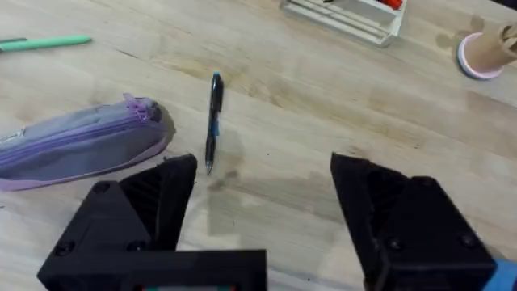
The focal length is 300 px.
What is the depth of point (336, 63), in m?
0.47
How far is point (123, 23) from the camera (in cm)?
43.3
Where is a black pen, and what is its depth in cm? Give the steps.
Position in the image: (214, 121)
Opposite edges: (208, 174), (219, 72)
Size in pixels = sqrt((219 - 208)^2 + (174 - 72)^2) = 103 px
True size ≈ 14.7 cm
Distance = focal length * true size / size in pixels = 300 * 14.7 / 103 = 42.8 cm
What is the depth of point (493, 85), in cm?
49.8
